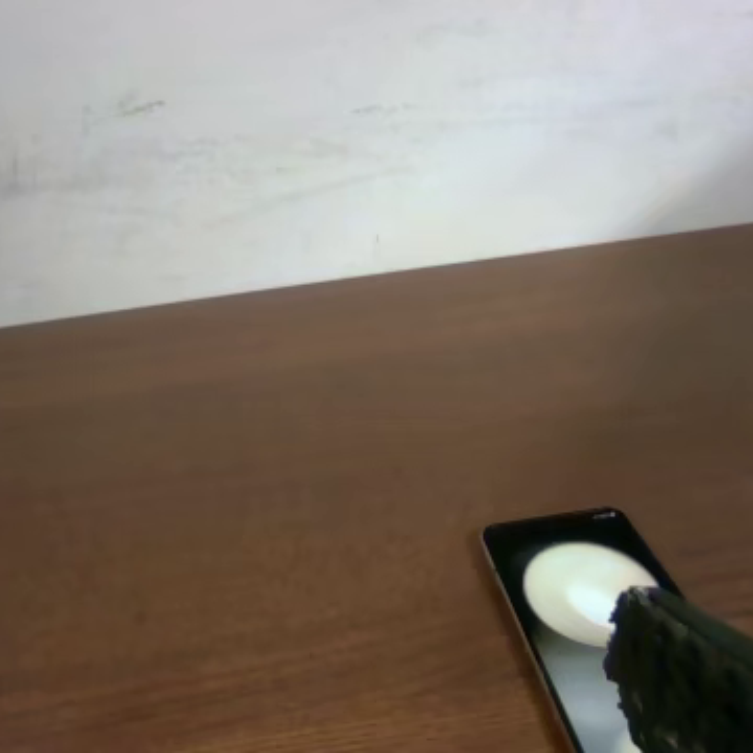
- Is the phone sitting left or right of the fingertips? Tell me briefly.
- From what I can see, right.
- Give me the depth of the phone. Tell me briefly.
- Its depth is about 0.305 m.
